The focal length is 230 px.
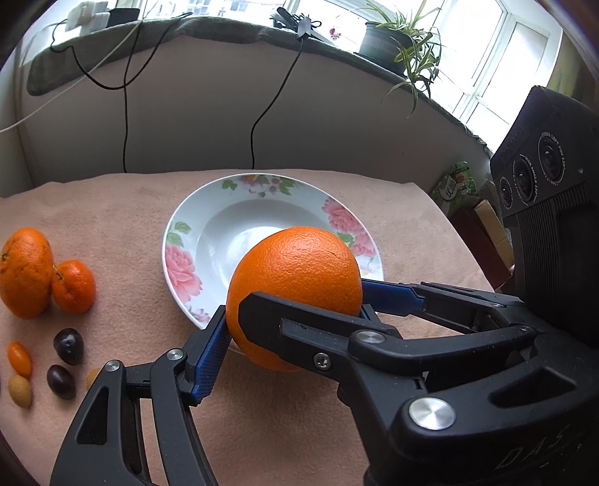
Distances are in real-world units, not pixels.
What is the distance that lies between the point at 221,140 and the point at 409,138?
1.500ft

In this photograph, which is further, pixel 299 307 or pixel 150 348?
pixel 150 348

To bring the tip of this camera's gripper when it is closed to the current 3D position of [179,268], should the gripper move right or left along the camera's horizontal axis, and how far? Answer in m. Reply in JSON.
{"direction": "left", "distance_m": 0.079}

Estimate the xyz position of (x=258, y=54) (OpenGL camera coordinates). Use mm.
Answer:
(-57, 298, -257)

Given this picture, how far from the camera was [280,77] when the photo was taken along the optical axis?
0.30 m

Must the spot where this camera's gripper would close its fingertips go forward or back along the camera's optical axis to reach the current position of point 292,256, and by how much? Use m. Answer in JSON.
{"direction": "back", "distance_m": 0.037}

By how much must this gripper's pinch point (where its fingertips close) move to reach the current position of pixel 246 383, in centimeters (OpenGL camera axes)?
(-3.2, -5.4, -0.1)

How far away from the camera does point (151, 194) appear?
204mm

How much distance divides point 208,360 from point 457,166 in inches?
35.21

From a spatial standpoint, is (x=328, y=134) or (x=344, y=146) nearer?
(x=328, y=134)

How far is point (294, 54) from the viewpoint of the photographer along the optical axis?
272 mm

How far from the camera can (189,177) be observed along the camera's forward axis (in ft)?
0.79

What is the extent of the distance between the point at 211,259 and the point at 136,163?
30.0cm

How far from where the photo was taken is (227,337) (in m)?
0.10

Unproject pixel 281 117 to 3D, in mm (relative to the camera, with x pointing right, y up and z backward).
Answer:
(-25, 233, -361)

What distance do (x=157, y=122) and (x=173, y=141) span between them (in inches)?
1.88

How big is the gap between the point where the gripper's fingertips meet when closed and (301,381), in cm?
5.9

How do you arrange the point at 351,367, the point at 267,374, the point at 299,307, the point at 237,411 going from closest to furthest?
the point at 351,367 < the point at 299,307 < the point at 237,411 < the point at 267,374

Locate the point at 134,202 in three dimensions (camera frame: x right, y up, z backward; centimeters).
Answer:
(-16.5, 4.8, -19.0)

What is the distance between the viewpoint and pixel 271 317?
0.07 m

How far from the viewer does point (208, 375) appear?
0.236 feet

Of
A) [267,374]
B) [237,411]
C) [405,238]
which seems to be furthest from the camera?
[405,238]

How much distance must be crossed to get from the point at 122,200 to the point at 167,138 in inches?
7.26

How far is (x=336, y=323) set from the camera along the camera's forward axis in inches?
2.46

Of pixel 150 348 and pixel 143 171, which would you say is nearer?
pixel 150 348

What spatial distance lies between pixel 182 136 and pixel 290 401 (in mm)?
392

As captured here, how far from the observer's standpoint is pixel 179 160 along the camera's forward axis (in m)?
0.35
